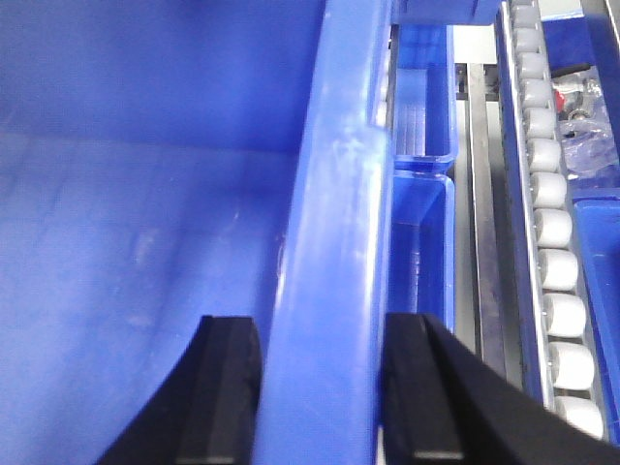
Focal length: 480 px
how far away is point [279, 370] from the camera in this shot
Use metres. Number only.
0.096
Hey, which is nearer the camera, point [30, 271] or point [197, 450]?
point [197, 450]
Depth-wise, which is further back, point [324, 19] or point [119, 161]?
point [119, 161]
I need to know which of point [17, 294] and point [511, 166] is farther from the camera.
point [511, 166]
